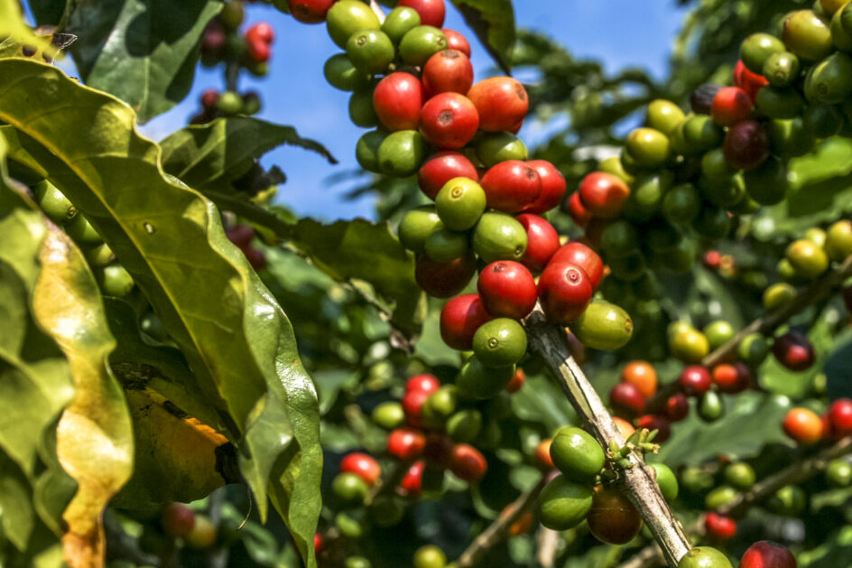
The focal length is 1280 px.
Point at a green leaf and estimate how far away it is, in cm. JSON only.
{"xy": [226, 152], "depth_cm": 41.0}
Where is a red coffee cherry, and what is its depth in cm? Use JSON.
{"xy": [511, 185], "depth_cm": 34.0}
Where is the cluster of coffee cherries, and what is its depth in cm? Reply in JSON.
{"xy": [586, 489], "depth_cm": 31.8}
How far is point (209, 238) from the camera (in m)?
0.272
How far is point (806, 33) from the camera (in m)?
0.370
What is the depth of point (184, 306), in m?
0.281
